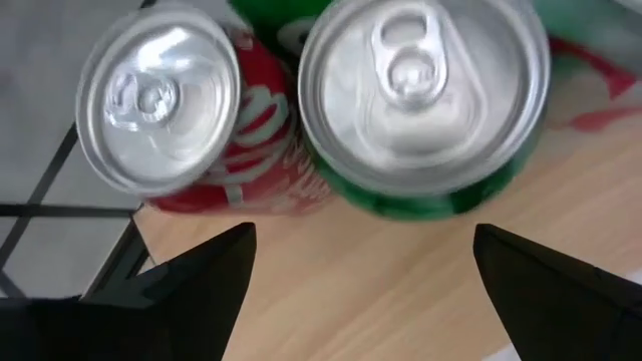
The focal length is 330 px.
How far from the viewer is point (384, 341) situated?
0.586 ft

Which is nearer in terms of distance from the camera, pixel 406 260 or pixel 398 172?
pixel 398 172

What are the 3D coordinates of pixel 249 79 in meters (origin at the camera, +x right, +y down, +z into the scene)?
(-0.020, -0.027, 0.085)

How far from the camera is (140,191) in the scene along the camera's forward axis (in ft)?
0.280

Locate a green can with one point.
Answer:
(421, 90)

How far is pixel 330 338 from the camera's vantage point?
18.6 cm

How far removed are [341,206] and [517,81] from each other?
0.134 m

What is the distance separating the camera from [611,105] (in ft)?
0.267

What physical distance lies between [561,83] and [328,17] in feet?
0.204

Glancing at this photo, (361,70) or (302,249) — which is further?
(302,249)

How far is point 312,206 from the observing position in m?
0.183

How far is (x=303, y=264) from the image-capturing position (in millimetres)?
194

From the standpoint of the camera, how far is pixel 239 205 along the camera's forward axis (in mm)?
102

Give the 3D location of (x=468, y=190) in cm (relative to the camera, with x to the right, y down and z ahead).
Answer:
(3.1, 0.1, 7.0)

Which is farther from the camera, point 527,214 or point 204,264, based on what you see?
point 527,214

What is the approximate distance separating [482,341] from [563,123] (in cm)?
12.2

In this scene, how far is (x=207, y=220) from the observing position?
0.700 ft

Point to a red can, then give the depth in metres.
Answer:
[161,100], 0.085 metres

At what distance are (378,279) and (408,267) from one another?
1.8 centimetres
